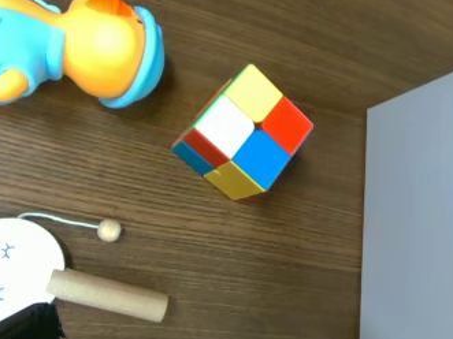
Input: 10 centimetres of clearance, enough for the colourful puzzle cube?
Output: yes
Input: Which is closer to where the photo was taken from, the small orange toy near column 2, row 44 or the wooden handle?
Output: the small orange toy
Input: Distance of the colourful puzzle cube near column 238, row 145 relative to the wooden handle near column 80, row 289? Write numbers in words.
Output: ten centimetres
